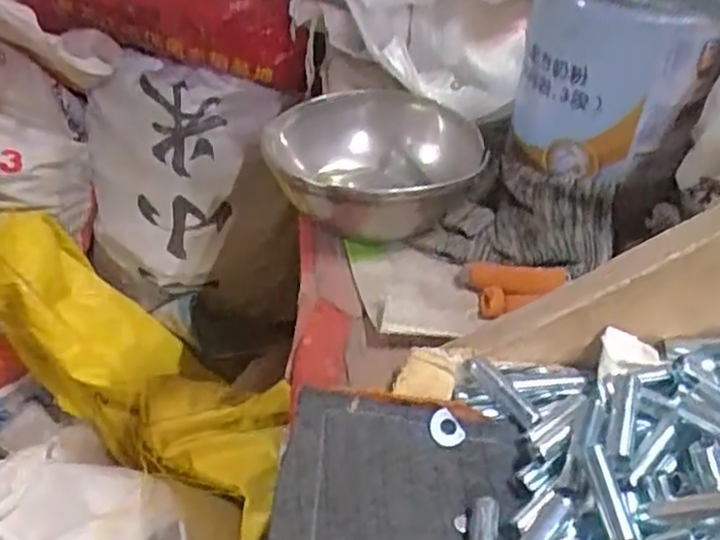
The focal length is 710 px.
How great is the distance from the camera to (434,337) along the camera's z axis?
416 mm

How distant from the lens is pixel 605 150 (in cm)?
49.0

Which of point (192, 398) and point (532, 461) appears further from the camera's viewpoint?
point (192, 398)

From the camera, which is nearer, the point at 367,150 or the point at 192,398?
the point at 367,150

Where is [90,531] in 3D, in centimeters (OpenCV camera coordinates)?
(-26.0, 25.3, 68.5)

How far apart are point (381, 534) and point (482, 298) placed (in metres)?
0.184

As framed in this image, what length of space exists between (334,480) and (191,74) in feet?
2.258

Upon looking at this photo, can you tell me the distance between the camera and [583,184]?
0.504m

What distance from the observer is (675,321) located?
37.8cm

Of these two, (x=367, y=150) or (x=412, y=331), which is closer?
(x=412, y=331)

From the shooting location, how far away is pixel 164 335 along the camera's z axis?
93.0 cm

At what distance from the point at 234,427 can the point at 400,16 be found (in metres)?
0.451

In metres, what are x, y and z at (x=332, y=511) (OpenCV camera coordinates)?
(-0.012, 0.109, 0.321)

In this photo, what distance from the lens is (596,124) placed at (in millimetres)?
488

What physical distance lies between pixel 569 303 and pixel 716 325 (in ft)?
0.280

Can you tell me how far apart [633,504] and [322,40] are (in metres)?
0.679

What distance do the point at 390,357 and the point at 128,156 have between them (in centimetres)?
64.8

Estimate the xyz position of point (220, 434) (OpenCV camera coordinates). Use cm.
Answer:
(-14.1, 16.5, 71.4)

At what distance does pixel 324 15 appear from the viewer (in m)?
0.780

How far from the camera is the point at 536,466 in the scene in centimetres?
34.5

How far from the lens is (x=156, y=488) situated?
0.744 meters

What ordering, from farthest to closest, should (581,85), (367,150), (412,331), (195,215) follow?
(195,215) → (367,150) → (581,85) → (412,331)

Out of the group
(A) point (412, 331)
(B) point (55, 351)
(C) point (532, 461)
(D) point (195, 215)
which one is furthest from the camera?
(D) point (195, 215)
